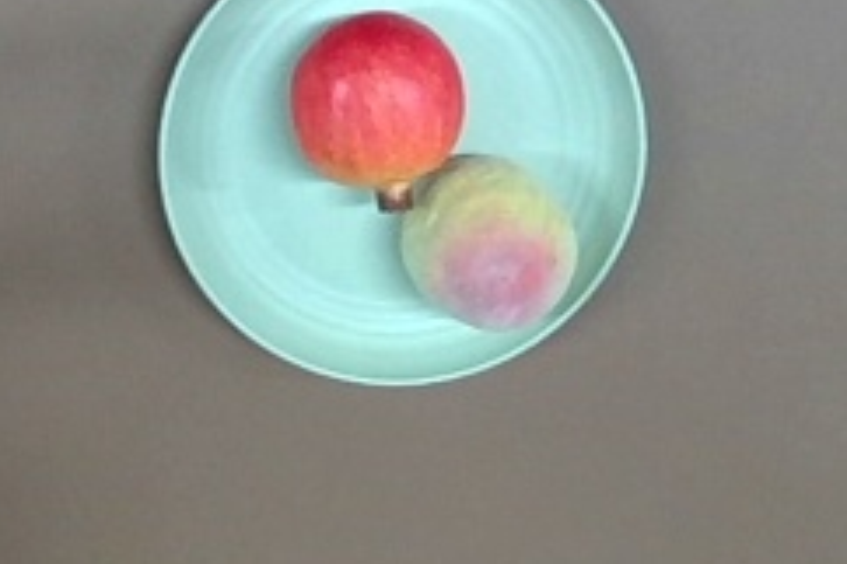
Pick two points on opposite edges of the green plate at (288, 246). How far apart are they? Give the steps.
True size ≈ 23.0 cm
Edges: (159, 150), (645, 150)
Size in pixels = 645 - 159 = 486 px
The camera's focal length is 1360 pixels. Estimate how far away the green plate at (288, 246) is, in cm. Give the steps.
Depth = focal length · true size / size in pixels = 1360 · 23.0 / 486 = 64.4 cm
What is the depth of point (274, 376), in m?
0.680
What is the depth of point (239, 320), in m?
0.655
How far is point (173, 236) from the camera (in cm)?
64.4
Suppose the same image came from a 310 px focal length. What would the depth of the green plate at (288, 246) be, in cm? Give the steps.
Depth = focal length · true size / size in pixels = 310 · 23.0 / 486 = 14.7 cm
